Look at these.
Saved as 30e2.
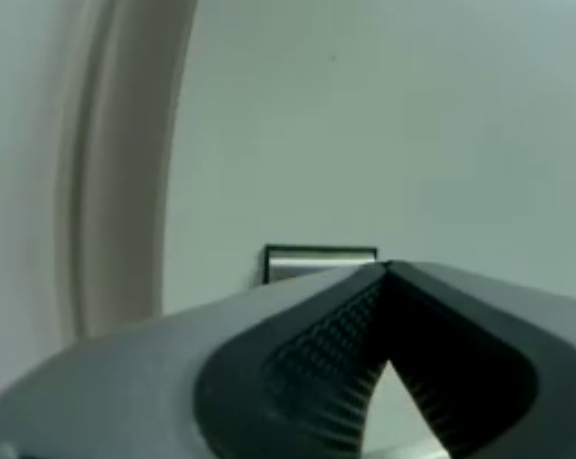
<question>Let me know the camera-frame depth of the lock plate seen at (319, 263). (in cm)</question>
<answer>21.4 centimetres or so.</answer>
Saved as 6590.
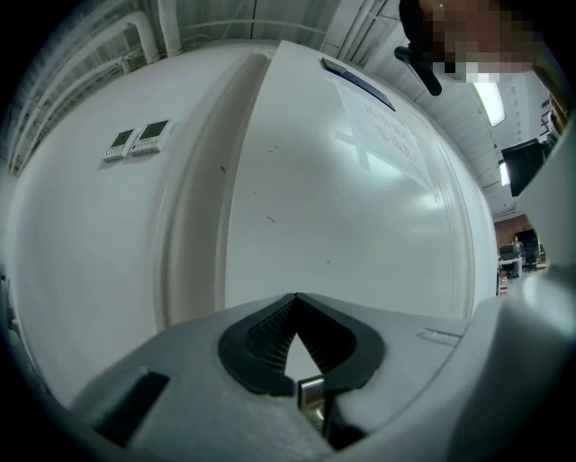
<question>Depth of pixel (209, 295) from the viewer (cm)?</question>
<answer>It's roughly 14.4 centimetres from the lens.</answer>
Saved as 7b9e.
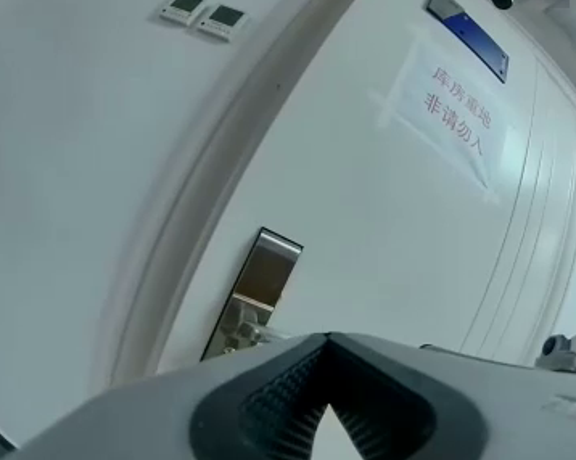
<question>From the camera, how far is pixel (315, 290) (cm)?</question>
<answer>Estimated at 37.9 centimetres.</answer>
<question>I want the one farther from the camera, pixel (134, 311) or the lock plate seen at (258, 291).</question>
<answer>That would be pixel (134, 311).</answer>
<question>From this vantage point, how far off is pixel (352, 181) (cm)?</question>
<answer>Roughly 37.6 centimetres from the viewpoint.</answer>
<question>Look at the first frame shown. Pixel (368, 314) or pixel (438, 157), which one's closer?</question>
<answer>Looks like pixel (368, 314).</answer>
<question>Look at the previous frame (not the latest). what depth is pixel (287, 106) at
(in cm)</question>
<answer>About 14.6 centimetres.</answer>
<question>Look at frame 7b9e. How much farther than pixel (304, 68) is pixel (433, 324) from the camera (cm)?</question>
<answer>Around 6.6 centimetres deeper.</answer>
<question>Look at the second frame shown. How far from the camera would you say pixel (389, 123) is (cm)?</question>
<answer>Pixel (389, 123) sits about 25.1 centimetres away.</answer>
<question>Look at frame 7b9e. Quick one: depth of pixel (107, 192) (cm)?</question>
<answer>Close to 41.6 centimetres.</answer>
